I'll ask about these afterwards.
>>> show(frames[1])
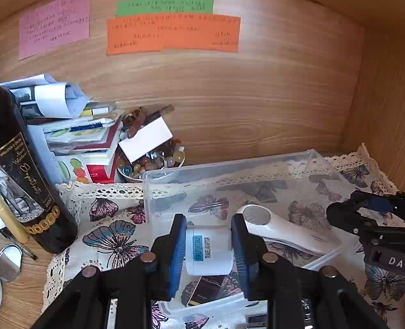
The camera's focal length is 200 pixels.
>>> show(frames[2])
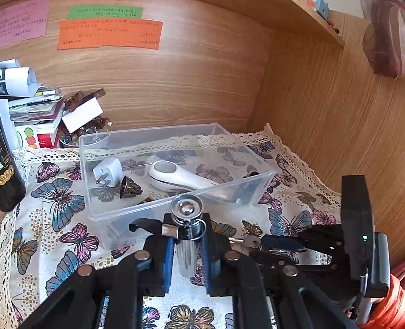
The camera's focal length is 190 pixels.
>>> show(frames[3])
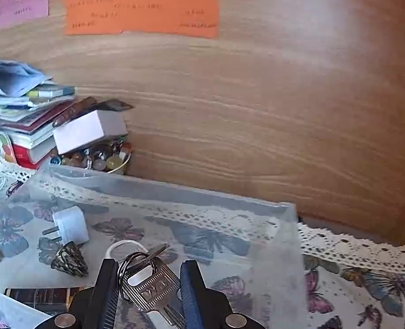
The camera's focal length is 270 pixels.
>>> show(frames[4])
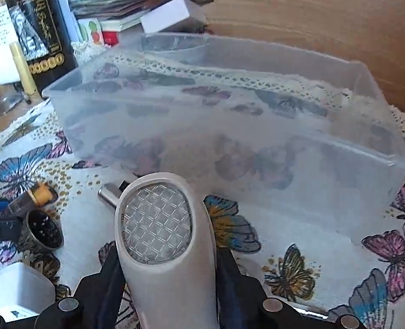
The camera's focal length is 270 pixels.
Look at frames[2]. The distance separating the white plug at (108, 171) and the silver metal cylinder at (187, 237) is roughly 196 millimeters.
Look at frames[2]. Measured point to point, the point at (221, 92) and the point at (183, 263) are 448 millimeters apart.
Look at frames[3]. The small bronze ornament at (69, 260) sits 214 millimeters from the camera.
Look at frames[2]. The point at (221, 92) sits 474 millimeters from the camera.
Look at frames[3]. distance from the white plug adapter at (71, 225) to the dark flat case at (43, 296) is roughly 78 millimeters
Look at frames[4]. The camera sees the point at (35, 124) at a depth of 284 millimeters.
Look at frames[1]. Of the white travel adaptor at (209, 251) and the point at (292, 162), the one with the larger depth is the point at (292, 162).
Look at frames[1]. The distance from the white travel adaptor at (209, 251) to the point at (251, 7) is 340 millimeters.
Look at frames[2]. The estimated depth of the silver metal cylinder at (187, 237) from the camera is 104 millimeters.
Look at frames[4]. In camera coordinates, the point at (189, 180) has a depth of 193 millimeters.
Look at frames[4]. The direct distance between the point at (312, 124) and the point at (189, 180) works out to 157 millimeters.
